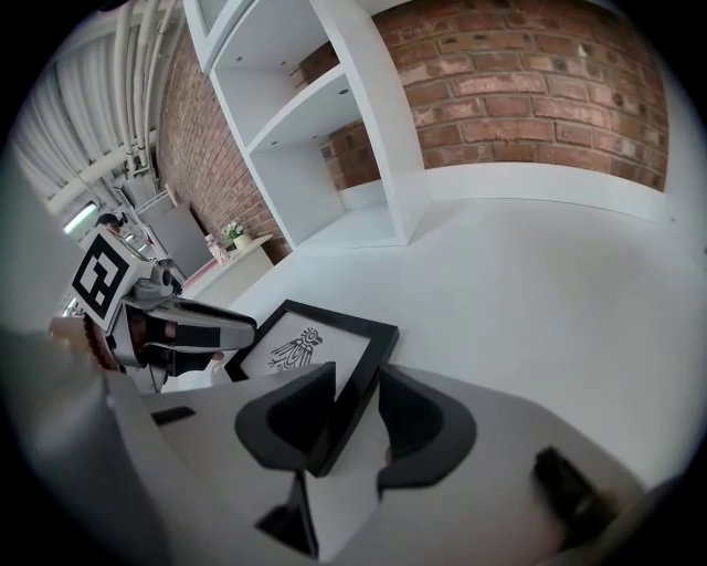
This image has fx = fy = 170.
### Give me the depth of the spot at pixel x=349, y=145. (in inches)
approx. 17.4 inches

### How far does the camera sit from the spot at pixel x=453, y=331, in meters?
approx. 0.123 meters

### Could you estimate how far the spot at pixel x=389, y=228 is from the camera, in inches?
approx. 11.4 inches

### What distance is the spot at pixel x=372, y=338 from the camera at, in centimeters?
approx. 13.1 centimeters

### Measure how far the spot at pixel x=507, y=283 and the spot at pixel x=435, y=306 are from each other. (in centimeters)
approx. 8.0 centimeters

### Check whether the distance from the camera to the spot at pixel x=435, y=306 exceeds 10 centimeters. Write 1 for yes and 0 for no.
1

